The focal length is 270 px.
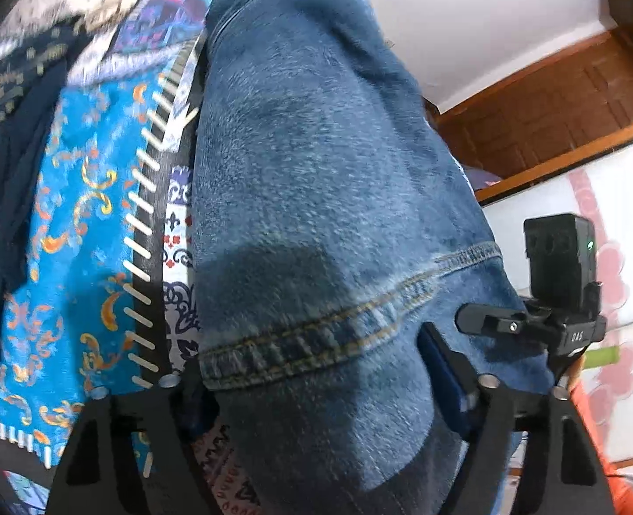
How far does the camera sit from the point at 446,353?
8.4cm

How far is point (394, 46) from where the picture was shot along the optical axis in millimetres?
1203

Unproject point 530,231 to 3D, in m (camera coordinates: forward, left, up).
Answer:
(0.190, -0.196, 0.024)

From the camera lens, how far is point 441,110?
1792mm

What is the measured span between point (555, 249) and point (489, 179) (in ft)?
4.926

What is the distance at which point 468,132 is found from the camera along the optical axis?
1.599 meters

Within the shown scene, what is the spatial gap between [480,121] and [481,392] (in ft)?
6.896

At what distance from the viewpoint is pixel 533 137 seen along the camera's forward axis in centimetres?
119.6

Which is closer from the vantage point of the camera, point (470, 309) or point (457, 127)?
point (470, 309)

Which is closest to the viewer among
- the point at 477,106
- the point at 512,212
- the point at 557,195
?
the point at 557,195

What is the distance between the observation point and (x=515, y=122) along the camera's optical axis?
4.229ft

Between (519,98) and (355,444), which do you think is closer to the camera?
(355,444)

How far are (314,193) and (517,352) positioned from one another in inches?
6.33

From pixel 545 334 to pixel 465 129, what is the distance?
2055 millimetres

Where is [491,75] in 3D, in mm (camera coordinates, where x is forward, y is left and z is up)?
(1356, -1297, 1377)

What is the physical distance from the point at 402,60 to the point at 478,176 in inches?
34.99

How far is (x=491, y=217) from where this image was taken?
1059 millimetres

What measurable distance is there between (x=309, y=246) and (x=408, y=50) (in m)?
1.811

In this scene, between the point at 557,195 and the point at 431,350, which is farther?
the point at 557,195

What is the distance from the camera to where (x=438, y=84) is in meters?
1.556

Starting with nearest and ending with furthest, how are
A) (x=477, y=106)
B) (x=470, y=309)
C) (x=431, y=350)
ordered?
(x=431, y=350) → (x=470, y=309) → (x=477, y=106)

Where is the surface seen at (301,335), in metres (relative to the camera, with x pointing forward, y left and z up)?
(0.070, 0.004, -0.021)

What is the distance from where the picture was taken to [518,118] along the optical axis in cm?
126.0
